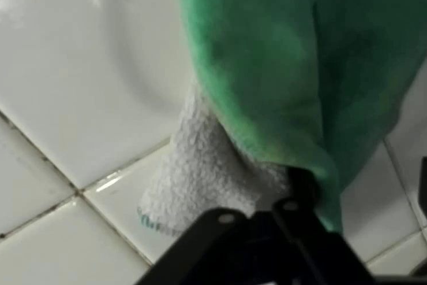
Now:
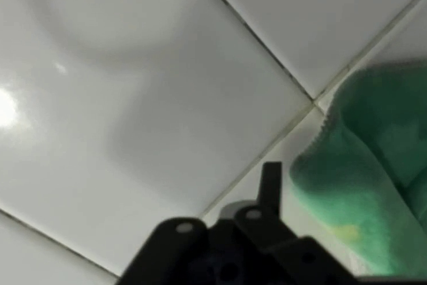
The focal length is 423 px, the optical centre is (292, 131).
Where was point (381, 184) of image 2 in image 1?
moved
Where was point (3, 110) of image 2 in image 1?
out of view
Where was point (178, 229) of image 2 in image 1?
on the gripper
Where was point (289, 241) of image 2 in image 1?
on the gripper
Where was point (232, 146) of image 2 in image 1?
out of view
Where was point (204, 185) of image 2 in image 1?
out of view
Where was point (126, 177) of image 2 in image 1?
out of view
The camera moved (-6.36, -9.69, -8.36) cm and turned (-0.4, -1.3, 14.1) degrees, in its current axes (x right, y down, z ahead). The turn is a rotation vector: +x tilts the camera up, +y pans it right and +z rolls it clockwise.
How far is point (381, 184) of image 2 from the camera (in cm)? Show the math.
In image 1: it moved, so can't triangulate
Estimated depth ≈ 16.4 cm
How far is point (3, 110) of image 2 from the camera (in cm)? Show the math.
In image 1: out of view, so can't triangulate
Estimated depth ≈ 14.2 cm
